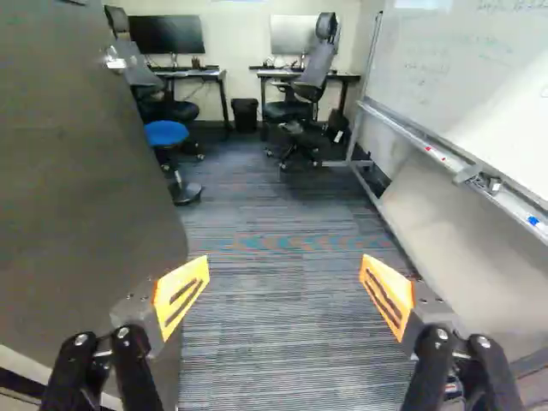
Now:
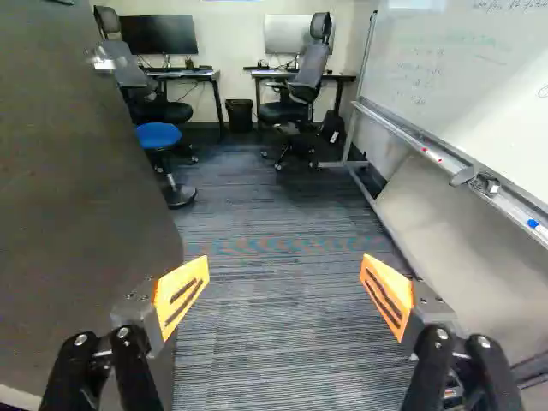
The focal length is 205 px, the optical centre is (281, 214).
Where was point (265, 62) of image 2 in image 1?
[271, 61]
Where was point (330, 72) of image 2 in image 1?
[335, 72]
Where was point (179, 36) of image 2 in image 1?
[186, 36]
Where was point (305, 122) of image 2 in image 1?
[309, 122]
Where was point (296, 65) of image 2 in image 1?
[301, 65]
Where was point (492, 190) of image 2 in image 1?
[494, 188]
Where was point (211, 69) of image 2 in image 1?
[217, 69]
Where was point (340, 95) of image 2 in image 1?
[345, 95]
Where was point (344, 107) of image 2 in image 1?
[349, 106]
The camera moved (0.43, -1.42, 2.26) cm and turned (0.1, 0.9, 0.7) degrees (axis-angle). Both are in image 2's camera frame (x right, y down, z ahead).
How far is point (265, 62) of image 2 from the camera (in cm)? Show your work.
Match in image 1: (271, 61)
Lens distortion: small
Without the rotation = (271, 61) rotated by (-0.1, -0.9, -0.7) degrees = (266, 62)
Parallax in x = 266 − 265 = 1 px, too small to triangulate
Depth by eye ≈ 261.1 cm
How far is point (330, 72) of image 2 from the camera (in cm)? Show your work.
Match in image 1: (335, 72)
Lens distortion: small
Without the rotation = (335, 72) rotated by (-0.1, -0.9, -0.7) degrees = (330, 72)
Parallax in x = 330 − 330 = 0 px, too small to triangulate
Depth by eye ≈ 260.8 cm
